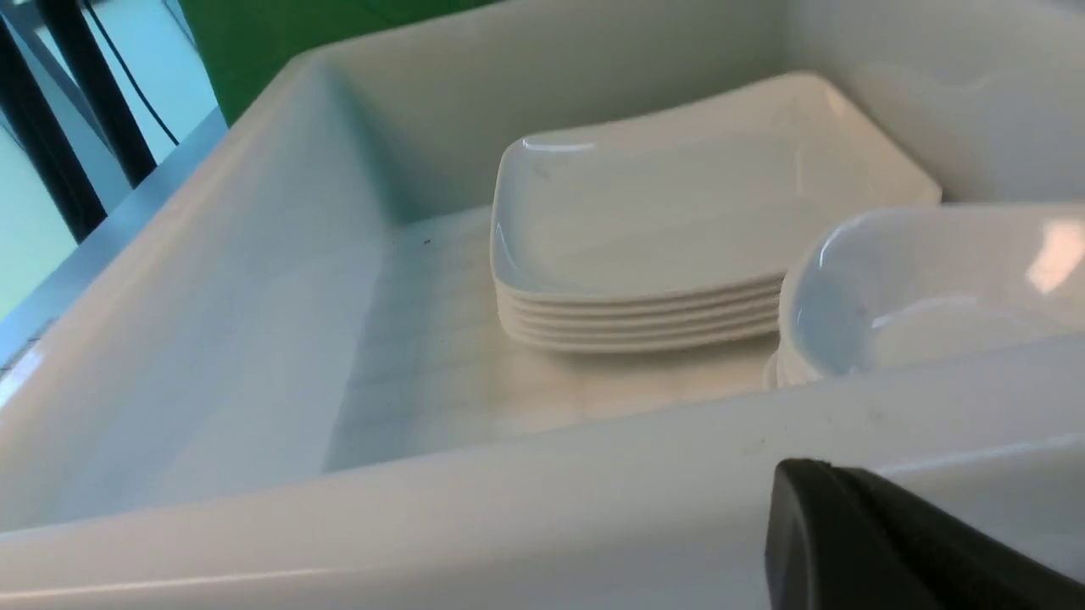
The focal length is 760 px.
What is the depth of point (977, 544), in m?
0.091
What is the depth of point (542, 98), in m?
0.586
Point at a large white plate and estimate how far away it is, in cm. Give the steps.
Pixel: (664, 204)
Edge pixels: (490, 245), (897, 147)
Apparent size = sqrt((897 - 490)**2 + (245 - 147)**2) = 419 px
Physical size ~ 23.0 cm
Depth = focal length * physical size / apparent size = 760 * 23.0 / 419 = 41.7 cm
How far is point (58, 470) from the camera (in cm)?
23.6
